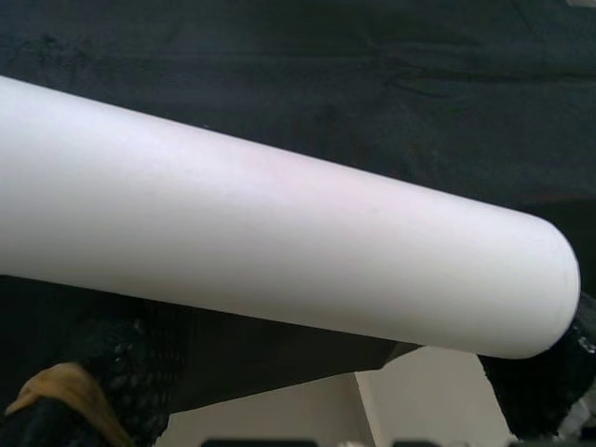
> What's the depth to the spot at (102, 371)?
The depth is 5.8 centimeters.
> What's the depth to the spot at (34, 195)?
The depth is 5.2 centimeters.
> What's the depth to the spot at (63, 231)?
The depth is 5.4 centimeters.
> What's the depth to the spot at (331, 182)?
The depth is 6.0 centimeters.
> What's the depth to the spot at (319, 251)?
The depth is 5.6 centimeters.
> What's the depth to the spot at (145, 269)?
The depth is 5.6 centimeters.
